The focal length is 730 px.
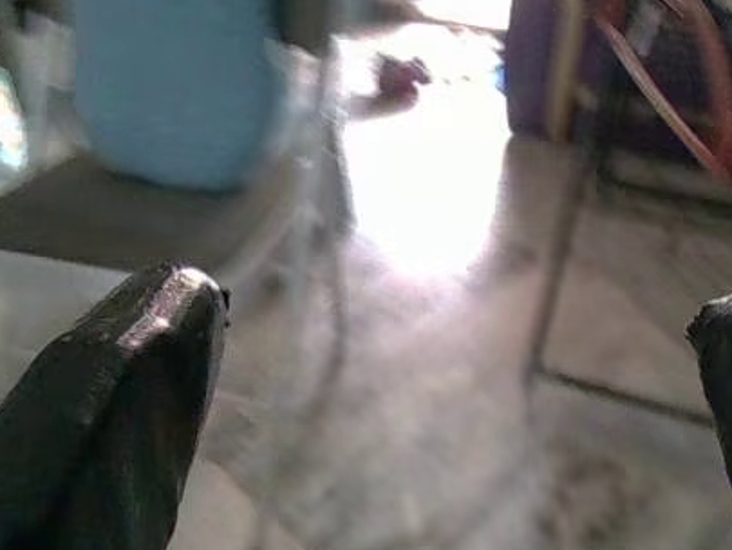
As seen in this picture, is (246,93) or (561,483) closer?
(246,93)

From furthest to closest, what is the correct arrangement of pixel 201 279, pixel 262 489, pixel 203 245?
pixel 262 489
pixel 203 245
pixel 201 279

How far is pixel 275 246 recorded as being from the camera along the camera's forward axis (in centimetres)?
87.5

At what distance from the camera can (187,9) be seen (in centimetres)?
85.4

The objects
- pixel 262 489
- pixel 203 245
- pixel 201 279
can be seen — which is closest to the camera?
pixel 201 279

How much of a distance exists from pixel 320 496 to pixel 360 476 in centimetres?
6.5

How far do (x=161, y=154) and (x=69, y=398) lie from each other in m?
0.87

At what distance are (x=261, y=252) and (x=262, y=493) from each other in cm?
37.0

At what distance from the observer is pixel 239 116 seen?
34.44 inches

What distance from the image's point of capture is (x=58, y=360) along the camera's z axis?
0.240 ft

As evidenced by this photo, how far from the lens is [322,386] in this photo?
46.85 inches

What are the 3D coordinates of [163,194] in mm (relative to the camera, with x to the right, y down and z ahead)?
(-240, -95, 889)

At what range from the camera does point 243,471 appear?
1.04m

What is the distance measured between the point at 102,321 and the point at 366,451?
102.9 centimetres

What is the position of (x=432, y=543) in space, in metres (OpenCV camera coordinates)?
(0.087, 0.348, 0.949)

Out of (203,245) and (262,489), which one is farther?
(262,489)

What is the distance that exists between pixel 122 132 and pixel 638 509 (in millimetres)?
837

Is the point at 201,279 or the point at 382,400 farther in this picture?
the point at 382,400

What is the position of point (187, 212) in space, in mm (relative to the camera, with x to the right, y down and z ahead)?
(-204, -71, 856)

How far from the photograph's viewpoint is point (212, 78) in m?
0.87

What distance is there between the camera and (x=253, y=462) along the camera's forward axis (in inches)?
41.36

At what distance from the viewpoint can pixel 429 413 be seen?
1.15 meters

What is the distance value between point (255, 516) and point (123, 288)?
945 mm
